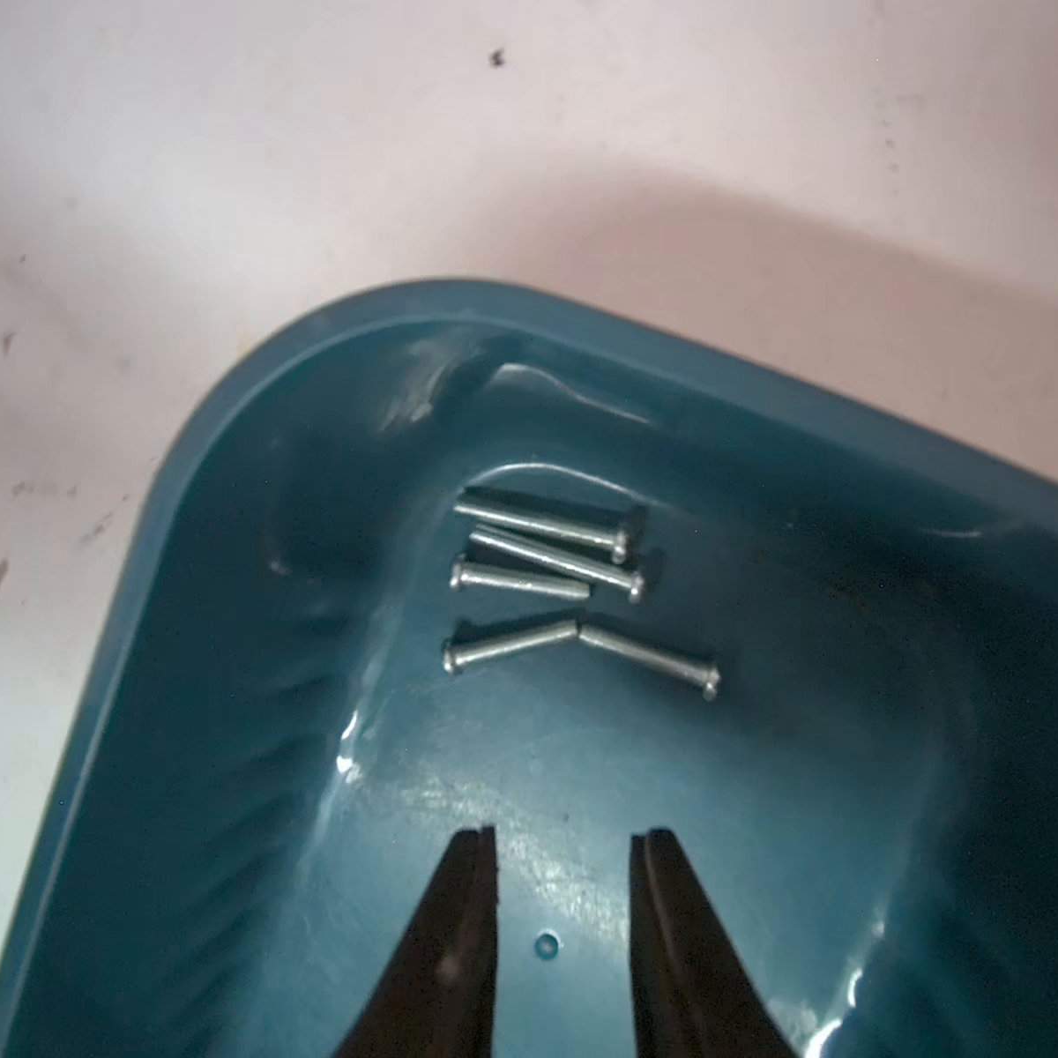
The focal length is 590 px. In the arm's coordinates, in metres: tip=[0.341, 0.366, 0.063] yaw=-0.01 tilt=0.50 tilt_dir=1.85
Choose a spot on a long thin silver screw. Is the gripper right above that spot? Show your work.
Long thin silver screw: pixel (700, 674)
Where the gripper would land: (615, 755)
Error right in the image ≈ 0.020 m
Error up in the image ≈ 0.019 m
Image right, in the arm's axes = (cos(yaw), sin(yaw)) = (cos(-0.01), sin(-0.01)) = (1.000, -0.010)
Image up, in the arm's axes = (-sin(yaw), cos(yaw)) = (0.010, 1.000)
Move = error right × image right + error up × image up = 0.020 × (1.000, -0.010) + 0.019 × (0.010, 1.000) = (0.020, 0.019) m
Goal = tip + move = (0.341, 0.366) + (0.020, 0.019) = (0.361, 0.385) m
Length of the move = √(0.020² + 0.019²) = 0.028 m
Lined up (within 0.02 m)? 0.028 ≥ 0.02, so no
